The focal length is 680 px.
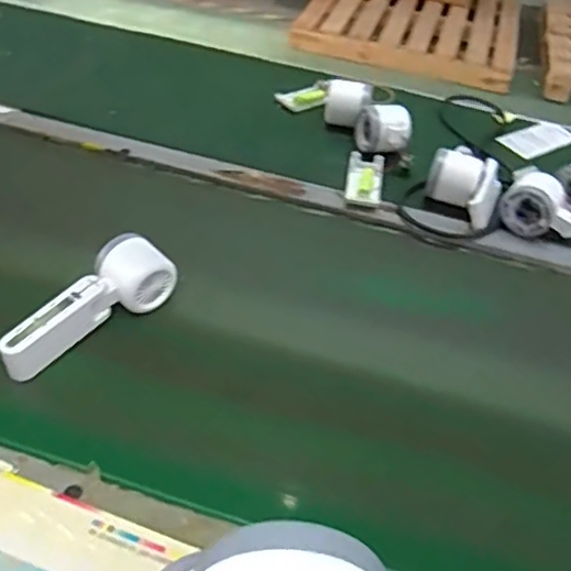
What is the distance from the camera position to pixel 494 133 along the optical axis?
0.963 metres

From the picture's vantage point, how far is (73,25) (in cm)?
101.9

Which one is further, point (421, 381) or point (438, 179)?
point (438, 179)

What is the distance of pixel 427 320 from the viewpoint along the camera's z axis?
0.678 m

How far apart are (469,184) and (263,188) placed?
23.7 centimetres

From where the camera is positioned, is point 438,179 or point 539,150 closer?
point 438,179

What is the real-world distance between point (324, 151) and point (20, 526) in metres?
0.597

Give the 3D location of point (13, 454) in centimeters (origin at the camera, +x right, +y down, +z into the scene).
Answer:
(-20.2, 12.6, 49.9)

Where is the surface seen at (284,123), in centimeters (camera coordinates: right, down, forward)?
(-0.2, -22.1, 92.0)

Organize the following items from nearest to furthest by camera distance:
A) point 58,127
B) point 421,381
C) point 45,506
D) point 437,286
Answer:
point 45,506 → point 421,381 → point 437,286 → point 58,127

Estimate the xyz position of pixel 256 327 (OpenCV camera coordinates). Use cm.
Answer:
(-2.7, 4.0, 64.8)

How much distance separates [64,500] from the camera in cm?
47.5

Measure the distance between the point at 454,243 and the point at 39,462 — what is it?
48.9cm

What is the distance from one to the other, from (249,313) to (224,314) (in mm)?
24

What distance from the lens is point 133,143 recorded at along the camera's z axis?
0.837 m

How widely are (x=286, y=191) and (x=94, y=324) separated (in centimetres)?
29.9

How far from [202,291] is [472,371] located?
26.9cm

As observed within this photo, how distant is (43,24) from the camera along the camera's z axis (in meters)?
1.025

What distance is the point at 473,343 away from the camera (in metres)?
0.668

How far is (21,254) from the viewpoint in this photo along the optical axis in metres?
0.684

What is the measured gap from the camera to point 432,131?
92.9 centimetres

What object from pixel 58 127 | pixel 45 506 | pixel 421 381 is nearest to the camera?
pixel 45 506

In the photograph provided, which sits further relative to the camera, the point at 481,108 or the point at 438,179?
the point at 481,108
